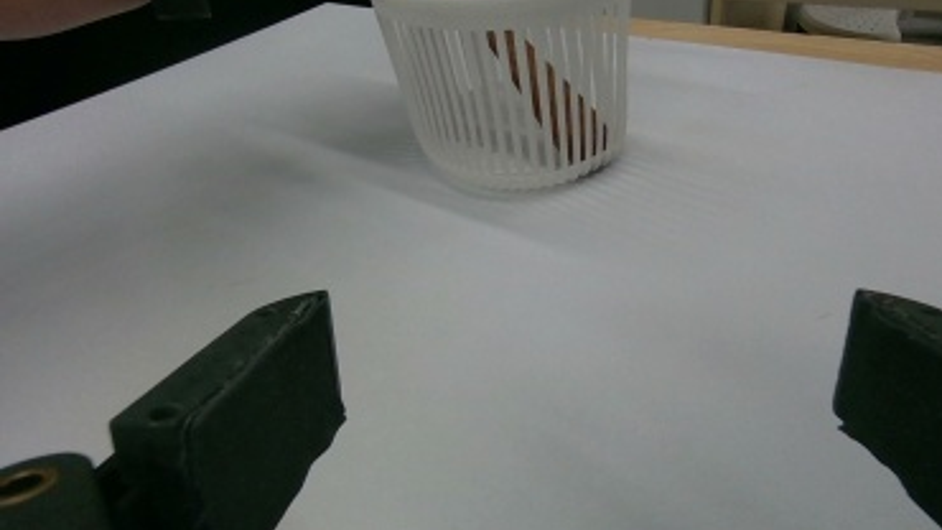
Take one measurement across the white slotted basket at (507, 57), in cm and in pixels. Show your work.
True span ≈ 11.0 cm
Edges: (398, 80), (625, 80)
Apparent span = 625 − 398 = 227 px
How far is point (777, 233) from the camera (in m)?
0.233
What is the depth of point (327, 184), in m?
0.312
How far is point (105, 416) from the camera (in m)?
0.202
